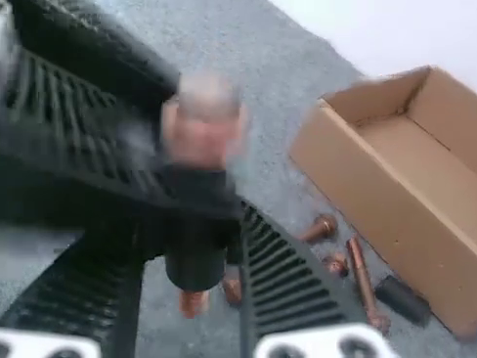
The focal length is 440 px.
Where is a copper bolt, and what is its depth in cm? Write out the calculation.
Position in the image: (363, 277)
Edges: (348, 240), (384, 333)
Span in pixels = √((384 − 348)² + (333 − 240)²) = 100 px
Physical span ≈ 7.2 cm
Distance from the camera = focal length × physical span ÷ span in pixels = 440 × 7.2 ÷ 100 = 31.7 cm
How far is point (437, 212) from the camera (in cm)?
30.2
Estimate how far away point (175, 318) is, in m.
0.278
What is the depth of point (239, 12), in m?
0.594
